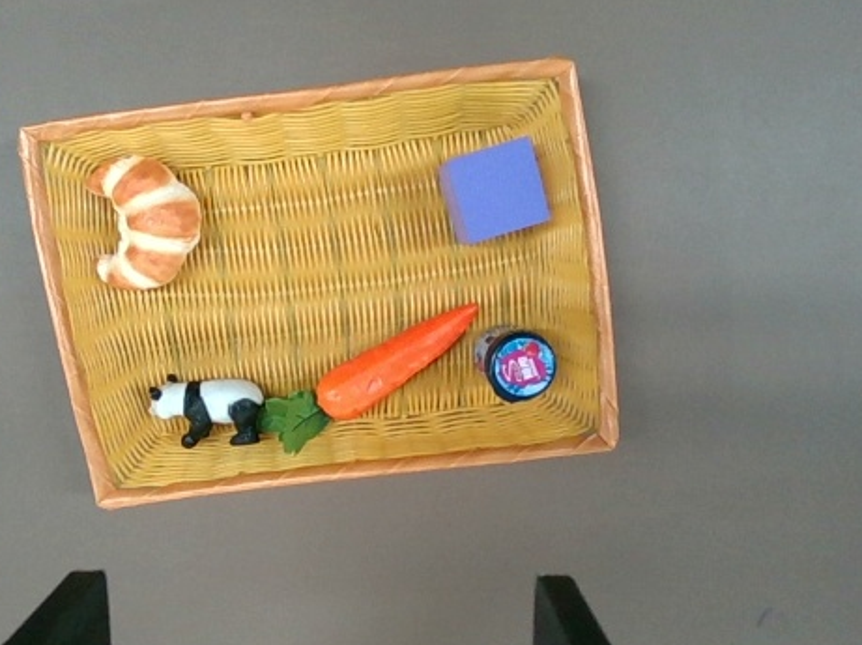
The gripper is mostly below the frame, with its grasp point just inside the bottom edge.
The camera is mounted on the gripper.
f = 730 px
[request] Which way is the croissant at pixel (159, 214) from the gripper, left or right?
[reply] Left for the croissant at pixel (159, 214).
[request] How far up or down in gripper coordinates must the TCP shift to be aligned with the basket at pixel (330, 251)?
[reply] The gripper should go 10.0 centimeters up.
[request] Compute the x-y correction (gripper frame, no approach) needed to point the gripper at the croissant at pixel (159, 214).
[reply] It's 14.1 centimeters left and 12.5 centimeters up.
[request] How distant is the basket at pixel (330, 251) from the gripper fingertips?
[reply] approx 43.5 centimeters
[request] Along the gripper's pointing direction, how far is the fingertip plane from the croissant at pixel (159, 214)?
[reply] Roughly 37.3 centimeters ahead of the tips.
